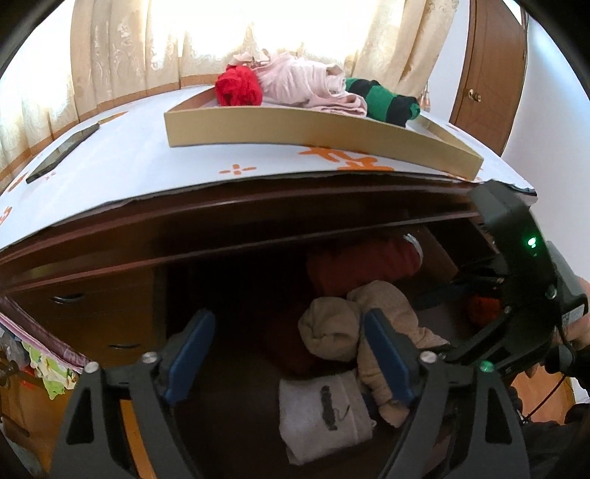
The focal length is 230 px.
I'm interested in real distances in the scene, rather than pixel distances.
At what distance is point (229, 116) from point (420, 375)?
0.190 metres

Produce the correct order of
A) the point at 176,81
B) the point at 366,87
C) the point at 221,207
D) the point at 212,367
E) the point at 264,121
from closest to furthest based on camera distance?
1. the point at 221,207
2. the point at 264,121
3. the point at 212,367
4. the point at 366,87
5. the point at 176,81

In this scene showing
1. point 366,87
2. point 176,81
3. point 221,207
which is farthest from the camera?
point 176,81

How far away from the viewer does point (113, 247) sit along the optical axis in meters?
0.112

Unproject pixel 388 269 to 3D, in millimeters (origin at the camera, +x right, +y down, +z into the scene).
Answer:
(116, 21, 243)

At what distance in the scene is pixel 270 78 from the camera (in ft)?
0.783

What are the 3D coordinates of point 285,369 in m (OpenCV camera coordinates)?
(-0.003, 0.107, 0.185)

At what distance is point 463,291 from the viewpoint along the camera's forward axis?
0.540ft

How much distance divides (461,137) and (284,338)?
590 mm

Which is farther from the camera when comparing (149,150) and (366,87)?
(366,87)

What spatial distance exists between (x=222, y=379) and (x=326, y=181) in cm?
18.3

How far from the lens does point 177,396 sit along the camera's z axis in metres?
0.066

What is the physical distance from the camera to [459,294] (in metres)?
0.167

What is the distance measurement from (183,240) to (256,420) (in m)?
0.156

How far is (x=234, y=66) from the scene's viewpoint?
0.799 ft

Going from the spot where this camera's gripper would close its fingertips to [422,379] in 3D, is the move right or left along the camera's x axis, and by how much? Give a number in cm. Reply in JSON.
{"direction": "right", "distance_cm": 5.0}

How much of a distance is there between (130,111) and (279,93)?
1.038ft

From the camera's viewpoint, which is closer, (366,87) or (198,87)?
(366,87)

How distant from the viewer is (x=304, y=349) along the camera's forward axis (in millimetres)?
199

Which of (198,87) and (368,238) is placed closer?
(368,238)

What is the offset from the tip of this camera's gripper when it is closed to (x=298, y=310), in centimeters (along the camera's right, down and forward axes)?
(1.0, 2.7, 9.8)

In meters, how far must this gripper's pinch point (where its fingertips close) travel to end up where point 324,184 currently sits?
0.079

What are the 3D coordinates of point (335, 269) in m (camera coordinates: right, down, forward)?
(0.049, 0.019, 0.232)

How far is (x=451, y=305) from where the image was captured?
9.89 inches

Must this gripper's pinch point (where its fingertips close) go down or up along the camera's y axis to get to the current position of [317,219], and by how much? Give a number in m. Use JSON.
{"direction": "up", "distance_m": 0.056}

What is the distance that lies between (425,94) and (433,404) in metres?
1.036

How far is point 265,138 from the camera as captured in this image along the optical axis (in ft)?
0.514
